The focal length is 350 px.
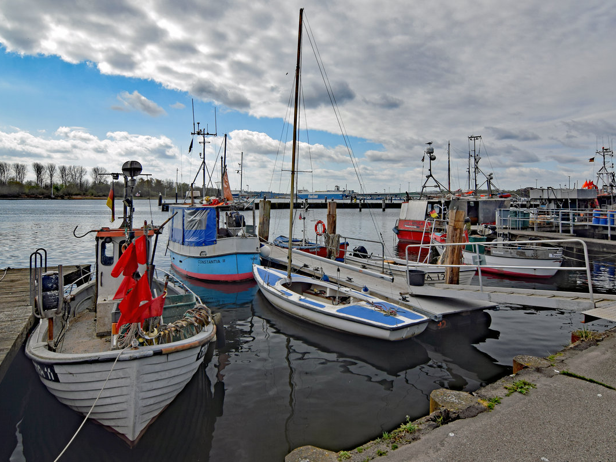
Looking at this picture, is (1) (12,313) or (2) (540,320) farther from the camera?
(2) (540,320)

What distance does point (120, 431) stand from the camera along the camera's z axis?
17.5ft

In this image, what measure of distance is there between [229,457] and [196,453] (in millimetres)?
558

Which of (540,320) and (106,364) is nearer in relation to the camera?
(106,364)

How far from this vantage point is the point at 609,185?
36104mm

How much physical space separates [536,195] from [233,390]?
50.0 meters

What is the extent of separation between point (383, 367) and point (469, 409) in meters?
3.43

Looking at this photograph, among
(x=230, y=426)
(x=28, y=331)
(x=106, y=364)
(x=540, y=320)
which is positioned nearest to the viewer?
(x=106, y=364)

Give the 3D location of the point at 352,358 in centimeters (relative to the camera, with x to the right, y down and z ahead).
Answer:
(106, 306, 841)

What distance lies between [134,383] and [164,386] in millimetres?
563

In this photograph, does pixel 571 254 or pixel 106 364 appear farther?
pixel 571 254

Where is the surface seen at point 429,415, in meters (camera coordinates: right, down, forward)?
(1.62, 2.46, 4.69)

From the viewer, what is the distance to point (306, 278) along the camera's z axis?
12350 millimetres

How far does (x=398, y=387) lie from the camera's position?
23.3 feet

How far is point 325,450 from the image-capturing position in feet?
13.7

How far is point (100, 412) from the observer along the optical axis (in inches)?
210

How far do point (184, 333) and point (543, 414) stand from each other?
5668mm

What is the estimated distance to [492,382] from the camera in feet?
23.6

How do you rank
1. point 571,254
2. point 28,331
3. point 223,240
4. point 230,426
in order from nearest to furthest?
1. point 230,426
2. point 28,331
3. point 223,240
4. point 571,254

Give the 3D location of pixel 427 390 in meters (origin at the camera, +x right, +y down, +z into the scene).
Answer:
(2.37, 3.17, 6.99)

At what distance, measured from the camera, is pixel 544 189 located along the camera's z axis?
43.9m

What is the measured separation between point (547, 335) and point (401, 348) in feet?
14.5

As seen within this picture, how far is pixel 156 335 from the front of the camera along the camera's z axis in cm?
576
